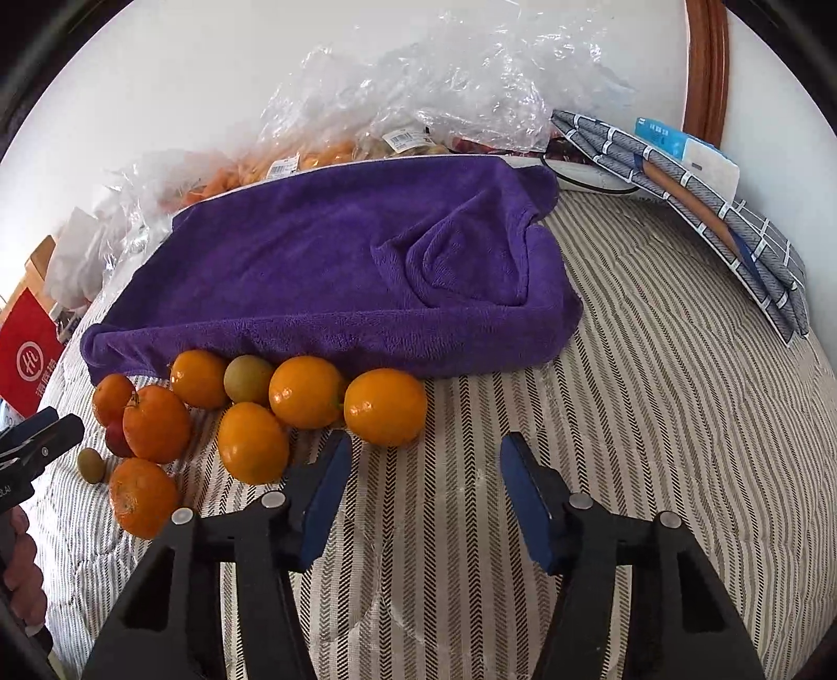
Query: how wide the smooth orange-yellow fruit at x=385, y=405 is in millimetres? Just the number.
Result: 32
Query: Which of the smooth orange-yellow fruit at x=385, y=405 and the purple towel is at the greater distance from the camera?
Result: purple towel
